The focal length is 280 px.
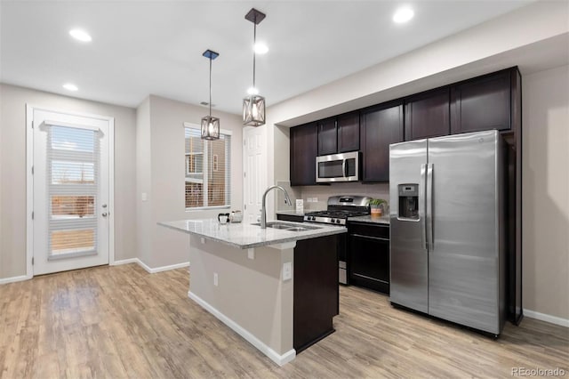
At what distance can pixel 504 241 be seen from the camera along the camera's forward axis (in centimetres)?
253

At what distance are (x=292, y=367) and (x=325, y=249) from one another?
37.1 inches

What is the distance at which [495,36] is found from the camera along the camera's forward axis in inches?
93.7

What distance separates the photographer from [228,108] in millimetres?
5016

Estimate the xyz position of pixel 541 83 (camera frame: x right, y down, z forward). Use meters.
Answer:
(2.53, -1.05, 2.71)

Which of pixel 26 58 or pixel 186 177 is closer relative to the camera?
pixel 26 58

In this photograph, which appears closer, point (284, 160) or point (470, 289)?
point (470, 289)

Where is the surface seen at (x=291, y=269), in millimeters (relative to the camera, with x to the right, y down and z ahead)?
(51, 610, 2113)

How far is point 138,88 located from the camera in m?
4.06

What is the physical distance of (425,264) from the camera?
269 centimetres

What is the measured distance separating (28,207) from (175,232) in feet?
6.68

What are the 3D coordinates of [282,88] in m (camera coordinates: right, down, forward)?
(-0.03, -1.47, 4.03)

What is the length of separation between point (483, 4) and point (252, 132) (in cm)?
377

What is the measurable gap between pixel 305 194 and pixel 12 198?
14.5 ft

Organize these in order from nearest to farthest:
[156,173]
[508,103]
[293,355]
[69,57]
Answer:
[293,355]
[508,103]
[69,57]
[156,173]

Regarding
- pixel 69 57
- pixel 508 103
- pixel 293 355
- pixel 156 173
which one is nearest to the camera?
pixel 293 355

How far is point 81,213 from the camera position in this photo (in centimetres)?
445

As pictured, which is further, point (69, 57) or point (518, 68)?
point (69, 57)

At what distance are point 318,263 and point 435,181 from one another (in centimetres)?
137

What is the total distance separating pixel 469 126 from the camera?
2855mm

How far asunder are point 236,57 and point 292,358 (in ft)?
9.90

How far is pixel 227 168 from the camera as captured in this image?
5367 millimetres

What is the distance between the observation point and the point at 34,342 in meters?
2.33
